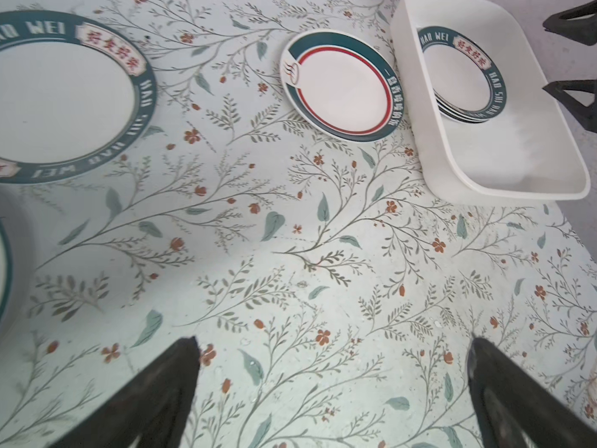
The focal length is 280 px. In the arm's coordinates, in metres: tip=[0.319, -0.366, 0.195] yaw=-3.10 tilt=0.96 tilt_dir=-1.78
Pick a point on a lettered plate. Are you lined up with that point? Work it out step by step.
Lettered plate: at (45, 96)
Where the gripper would land if lowered vertically: (267, 343)
Error right in the picture ~ -0.228 m
Error up in the picture ~ 0.198 m
Picture right, in the arm's axes = (cos(yaw), sin(yaw)) = (cos(-3.10), sin(-3.10)) = (-0.999, -0.042)
Picture up, in the arm's axes = (-sin(yaw), cos(yaw)) = (0.042, -0.999)
Move = error right * picture right + error up * picture up = -0.228 * (-0.999, -0.042) + 0.198 * (0.042, -0.999) = (0.236, -0.188) m
Goal = tip + move = (0.319, -0.366) + (0.236, -0.188) = (0.555, -0.554) m
Length of the move = sqrt(0.236**2 + (-0.188)**2) = 0.302 m
Lined up (within 0.02 m)? 0.302 >= 0.02, so no
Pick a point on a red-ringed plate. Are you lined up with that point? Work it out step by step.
Red-ringed plate: at (338, 86)
Where the gripper would land if lowered vertically: (267, 343)
Error right in the picture ~ 0.065 m
Error up in the picture ~ 0.298 m
Picture right, in the arm's axes = (cos(yaw), sin(yaw)) = (cos(-3.10), sin(-3.10)) = (-0.999, -0.042)
Picture up, in the arm's axes = (-sin(yaw), cos(yaw)) = (0.042, -0.999)
Move = error right * picture right + error up * picture up = 0.065 * (-0.999, -0.042) + 0.298 * (0.042, -0.999) = (-0.052, -0.300) m
Goal = tip + move = (0.319, -0.366) + (-0.052, -0.300) = (0.267, -0.666) m
Length of the move = sqrt((-0.052)**2 + (-0.300)**2) = 0.304 m
Lined up (within 0.02 m)? 0.304 >= 0.02, so no
